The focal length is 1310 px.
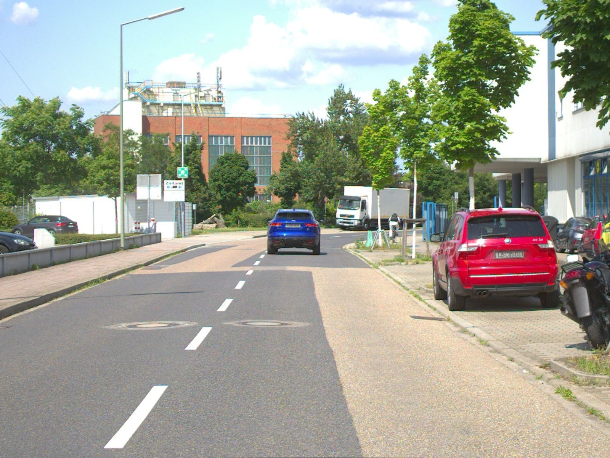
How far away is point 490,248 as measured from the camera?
21.2m

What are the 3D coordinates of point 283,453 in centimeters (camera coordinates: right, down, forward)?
(-14, 144, 844)

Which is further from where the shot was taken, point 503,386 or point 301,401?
point 503,386

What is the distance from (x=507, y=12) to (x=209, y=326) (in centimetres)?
1141

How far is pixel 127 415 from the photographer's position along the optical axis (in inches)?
394

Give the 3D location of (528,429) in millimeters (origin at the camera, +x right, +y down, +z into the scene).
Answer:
(1640, 1464, 9596)

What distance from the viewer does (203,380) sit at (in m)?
12.1

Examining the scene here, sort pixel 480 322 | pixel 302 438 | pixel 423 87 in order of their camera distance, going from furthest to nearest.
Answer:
pixel 423 87, pixel 480 322, pixel 302 438

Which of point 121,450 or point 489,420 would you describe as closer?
point 121,450

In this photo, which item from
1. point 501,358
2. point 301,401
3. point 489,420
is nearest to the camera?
point 489,420

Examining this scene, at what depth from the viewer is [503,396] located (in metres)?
11.5

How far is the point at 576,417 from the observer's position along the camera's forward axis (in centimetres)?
1048

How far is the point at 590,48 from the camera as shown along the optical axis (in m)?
12.2

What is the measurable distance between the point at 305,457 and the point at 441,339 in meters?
9.06

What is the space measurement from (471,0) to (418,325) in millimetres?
9327

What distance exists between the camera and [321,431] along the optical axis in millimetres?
9298

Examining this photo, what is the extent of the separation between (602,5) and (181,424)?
5.68 m

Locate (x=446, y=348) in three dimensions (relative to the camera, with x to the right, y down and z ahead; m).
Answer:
(1.73, 1.44, 15.92)

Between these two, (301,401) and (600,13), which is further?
(600,13)

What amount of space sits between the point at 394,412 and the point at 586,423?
149 centimetres

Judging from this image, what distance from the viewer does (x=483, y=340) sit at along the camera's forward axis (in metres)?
17.3

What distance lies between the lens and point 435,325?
19.4 metres

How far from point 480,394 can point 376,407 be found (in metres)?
1.36
